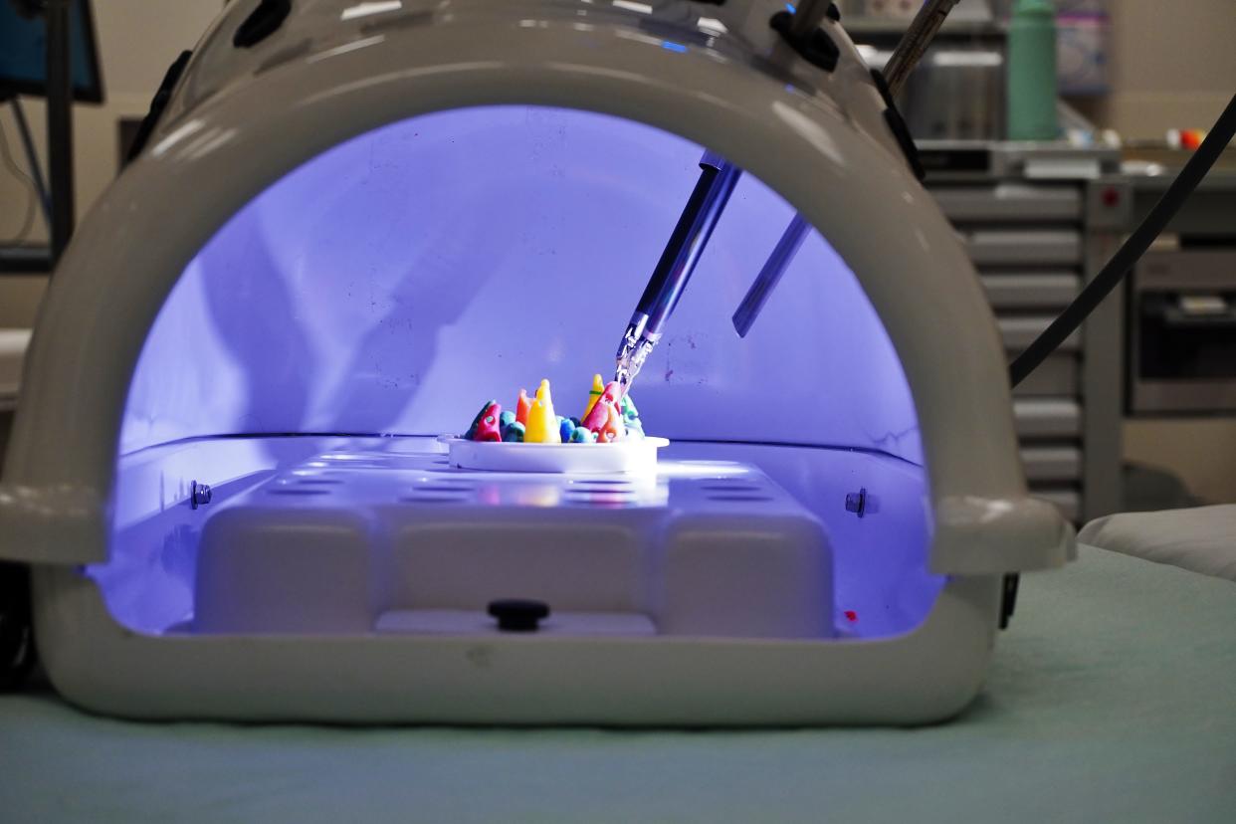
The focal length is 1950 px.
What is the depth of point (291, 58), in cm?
50.3
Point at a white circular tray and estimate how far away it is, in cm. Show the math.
Position in the image: (554, 455)
Endpoints: (448, 455), (668, 445)
Span in pixels = √((668 - 448)² + (455 - 445)²) = 220 px
Actual span ≈ 6.9 cm
Depth = focal length × actual span / span in pixels = 1950 × 6.9 / 220 = 61.2 cm
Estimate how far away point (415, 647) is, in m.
0.48
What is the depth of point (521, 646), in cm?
47.9
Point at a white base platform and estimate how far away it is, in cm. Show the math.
Position in the image: (514, 548)
Endpoints: (202, 548), (830, 553)
Span in pixels = √((830 - 202)² + (553 - 548)²) = 628 px
Actual span ≈ 16.5 cm
Depth = focal length × actual span / span in pixels = 1950 × 16.5 / 628 = 51.2 cm
